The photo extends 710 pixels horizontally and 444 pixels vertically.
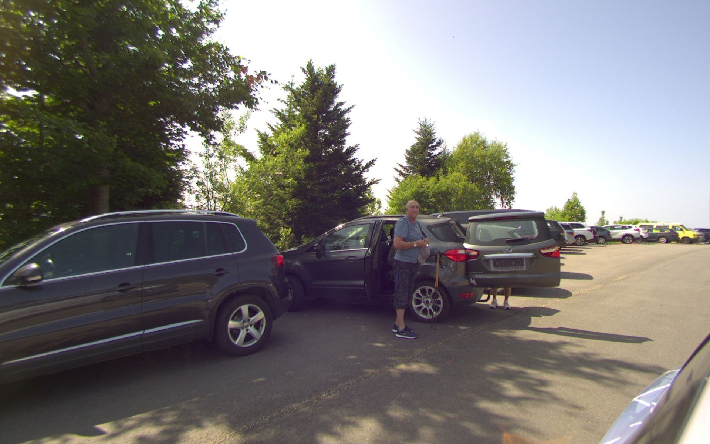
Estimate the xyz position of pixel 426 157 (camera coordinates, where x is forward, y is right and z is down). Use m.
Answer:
(29.84, 6.18, -4.75)

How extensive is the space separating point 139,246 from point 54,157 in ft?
14.8

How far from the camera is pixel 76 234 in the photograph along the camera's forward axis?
3460 millimetres

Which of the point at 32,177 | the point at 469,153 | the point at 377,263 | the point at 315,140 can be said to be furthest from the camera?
the point at 469,153

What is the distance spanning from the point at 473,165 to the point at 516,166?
4.54m

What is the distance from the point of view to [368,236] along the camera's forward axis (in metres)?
6.04

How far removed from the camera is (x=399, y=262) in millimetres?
4827

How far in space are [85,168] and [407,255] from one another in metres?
5.44

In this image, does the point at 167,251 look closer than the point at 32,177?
Yes

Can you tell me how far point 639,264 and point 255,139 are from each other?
15485mm

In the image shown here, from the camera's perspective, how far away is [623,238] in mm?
31684

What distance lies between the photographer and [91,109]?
22.5ft

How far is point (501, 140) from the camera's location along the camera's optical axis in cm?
2985

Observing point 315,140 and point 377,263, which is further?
point 315,140

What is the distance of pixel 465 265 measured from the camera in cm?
539

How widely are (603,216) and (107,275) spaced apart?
2219 inches

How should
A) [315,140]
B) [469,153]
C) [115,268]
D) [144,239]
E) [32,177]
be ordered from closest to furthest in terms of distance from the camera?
1. [115,268]
2. [144,239]
3. [32,177]
4. [315,140]
5. [469,153]

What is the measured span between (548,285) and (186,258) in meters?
8.06

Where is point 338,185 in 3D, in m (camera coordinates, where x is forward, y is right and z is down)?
(14.72, -0.47, -1.24)

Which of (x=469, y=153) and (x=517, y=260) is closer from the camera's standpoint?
(x=517, y=260)

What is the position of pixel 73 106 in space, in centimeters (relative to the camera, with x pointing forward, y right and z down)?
(686, -518, -200)

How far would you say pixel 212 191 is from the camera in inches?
403

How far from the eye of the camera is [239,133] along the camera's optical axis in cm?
1180
